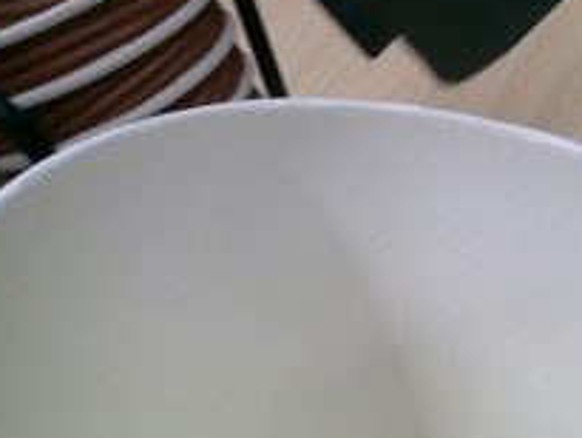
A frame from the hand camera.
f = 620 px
Q: Is the spot at pixel (359, 277) out past 6.4cm from the camera? (yes/no)
A: yes
Q: What is the true 3D distance from the spot at pixel (333, 172) to the spot at pixel (560, 66)?
A: roughly 24.3cm
Q: From the camera, how far is the spot at pixel (447, 237)?
A: roughly 9.1cm
Q: Next: depth of the spot at pixel (560, 66) minus depth of the spot at pixel (560, 172).
A: roughly 20.9cm
Q: Give the depth of the spot at pixel (333, 172) relative to the camera.
A: roughly 9.1cm
Q: Camera-to-spot at pixel (44, 231) range?
A: roughly 7.2cm
Q: Say the depth of the spot at pixel (549, 78).
A: roughly 28.7cm
Q: How far do you reckon the spot at pixel (447, 237) is from the spot at pixel (549, 78)?
A: roughly 23.0cm
